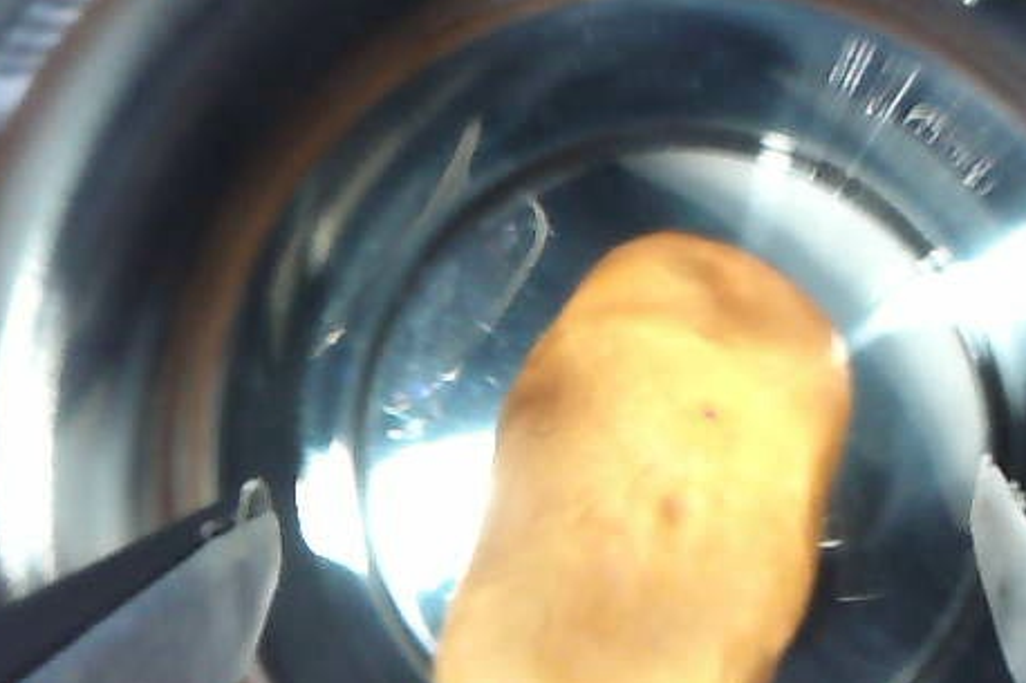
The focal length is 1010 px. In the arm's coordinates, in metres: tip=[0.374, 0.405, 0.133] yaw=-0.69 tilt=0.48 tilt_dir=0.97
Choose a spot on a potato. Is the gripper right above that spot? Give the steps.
Potato: at (648, 511)
Going straight down, the gripper lands at: (636, 504)
Error right in the image ≈ 0.002 m
Error up in the image ≈ -0.001 m
Image right, in the arm's axes = (cos(yaw), sin(yaw)) = (cos(-0.69), sin(-0.69)) = (0.771, -0.637)
Image up, in the arm's axes = (-sin(yaw), cos(yaw)) = (0.637, 0.771)
Move = error right × image right + error up × image up = 0.002 × (0.771, -0.637) + (-0.001) × (0.637, 0.771) = (0.001, -0.002) m
New position = tip + move = (0.374, 0.405) + (0.001, -0.002) = (0.375, 0.403) m
Length of the move = √(0.001² + (-0.002)²) = 0.002 m
Lined up (within 0.02 m)? 0.002 < 0.02, so yes
